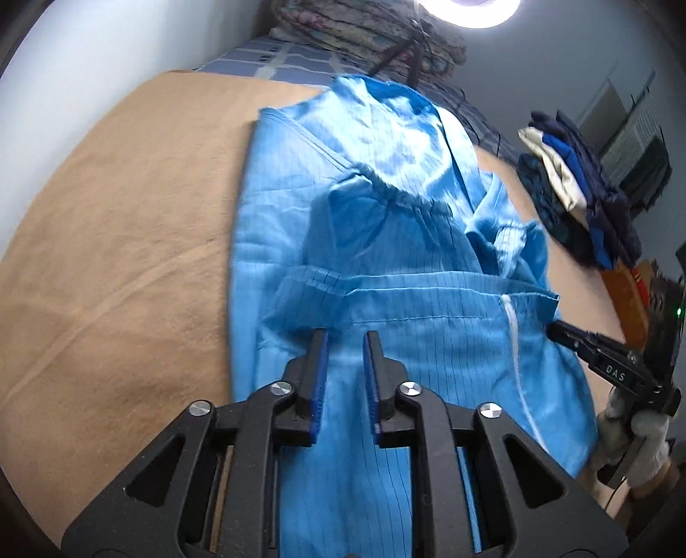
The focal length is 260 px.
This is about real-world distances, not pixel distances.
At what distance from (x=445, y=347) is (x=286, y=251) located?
0.100 meters

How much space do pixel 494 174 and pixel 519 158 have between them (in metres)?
0.257

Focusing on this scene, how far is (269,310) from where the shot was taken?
0.387 feet

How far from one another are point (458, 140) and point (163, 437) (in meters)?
0.393

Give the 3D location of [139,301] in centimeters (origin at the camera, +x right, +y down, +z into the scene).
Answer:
(-10.6, 1.5, 10.2)

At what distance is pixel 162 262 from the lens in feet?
0.388

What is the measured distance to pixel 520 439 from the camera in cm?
4.9

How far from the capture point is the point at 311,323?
11.7 cm

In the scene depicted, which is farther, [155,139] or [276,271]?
[155,139]

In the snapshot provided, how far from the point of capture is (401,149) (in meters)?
0.258

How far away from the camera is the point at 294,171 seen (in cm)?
16.8

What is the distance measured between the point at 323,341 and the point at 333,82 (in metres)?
0.329

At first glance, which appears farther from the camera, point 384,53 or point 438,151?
point 384,53

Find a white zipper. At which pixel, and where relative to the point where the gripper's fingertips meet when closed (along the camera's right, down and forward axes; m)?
[512,330], offset (0.115, 0.006, 0.020)

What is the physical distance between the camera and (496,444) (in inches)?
1.92

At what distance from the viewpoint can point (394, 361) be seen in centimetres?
9.4

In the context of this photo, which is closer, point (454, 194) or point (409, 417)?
point (409, 417)

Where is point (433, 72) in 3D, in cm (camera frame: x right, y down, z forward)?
(35.0, -80.0, 78.3)
